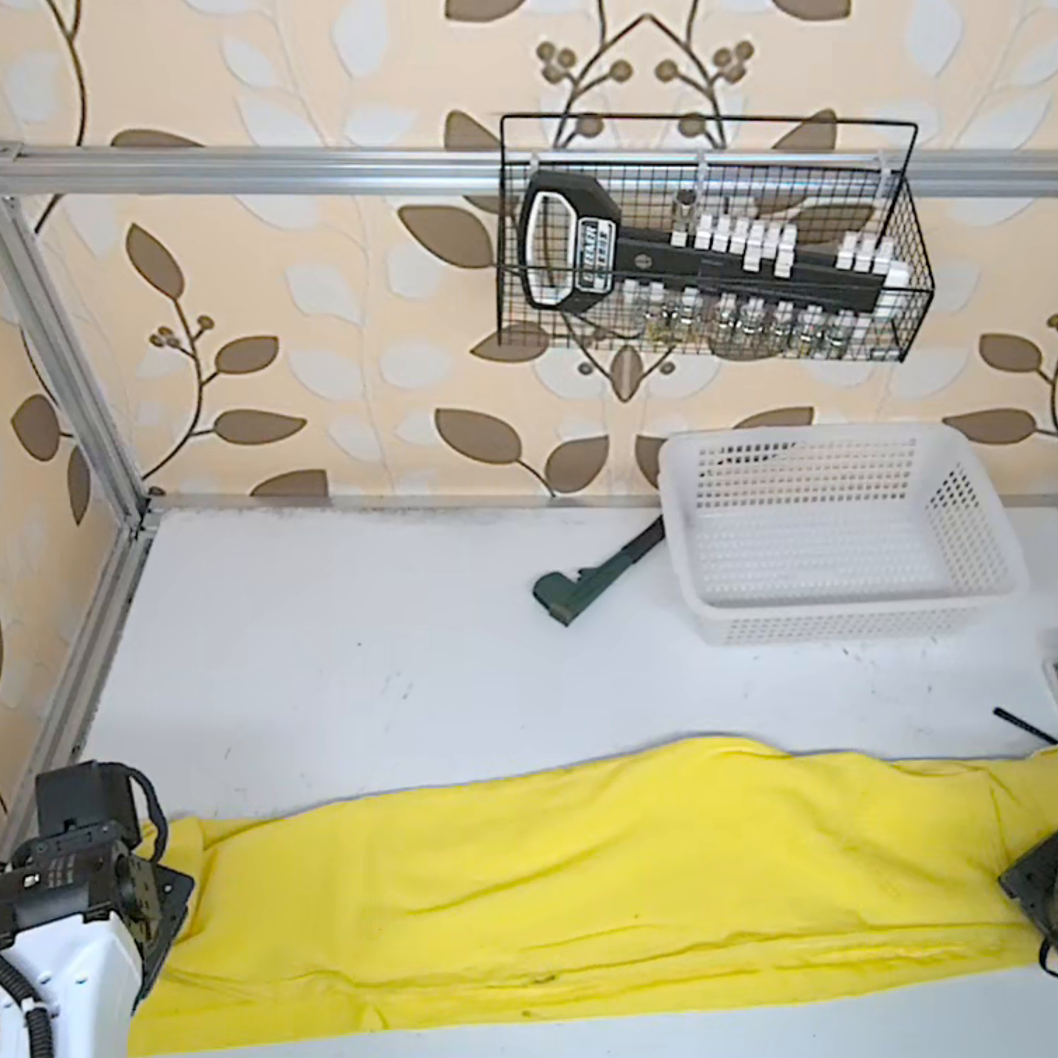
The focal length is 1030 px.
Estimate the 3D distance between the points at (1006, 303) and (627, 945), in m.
0.739
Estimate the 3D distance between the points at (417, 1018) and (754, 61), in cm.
84.9
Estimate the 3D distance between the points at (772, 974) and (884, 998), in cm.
9.4
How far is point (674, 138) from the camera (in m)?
0.926
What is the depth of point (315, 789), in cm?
99.4
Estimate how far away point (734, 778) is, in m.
0.965
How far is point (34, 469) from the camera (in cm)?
108.2
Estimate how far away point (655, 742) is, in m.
1.008
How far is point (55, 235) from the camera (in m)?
1.006
